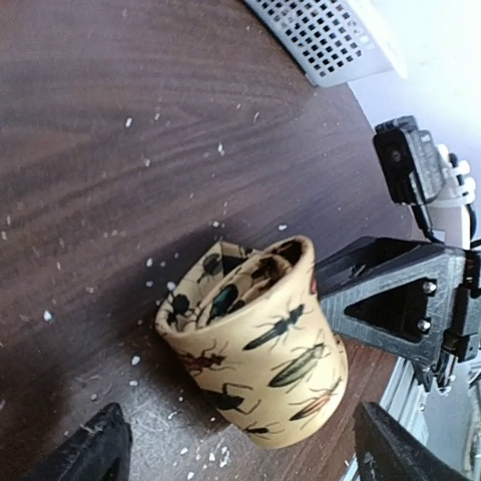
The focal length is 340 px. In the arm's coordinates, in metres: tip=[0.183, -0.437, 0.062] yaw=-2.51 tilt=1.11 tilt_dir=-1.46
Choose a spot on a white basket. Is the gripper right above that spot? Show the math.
White basket: at (340, 40)
Where the gripper would land: (149, 413)
Error right in the picture ~ 0.122 m
Error up in the picture ~ 0.341 m
Picture right, in the arm's axes = (cos(yaw), sin(yaw)) = (cos(-2.51), sin(-2.51)) = (-0.807, -0.590)
Picture up, in the arm's axes = (-sin(yaw), cos(yaw)) = (0.590, -0.807)
Move = error right * picture right + error up * picture up = 0.122 * (-0.807, -0.590) + 0.341 * (0.590, -0.807) = (0.103, -0.347) m
Goal = tip + move = (0.183, -0.437) + (0.103, -0.347) = (0.286, -0.784) m
Distance to move = sqrt(0.103**2 + (-0.347)**2) = 0.362 m
Lined up (within 0.02 m)? 0.362 >= 0.02, so no
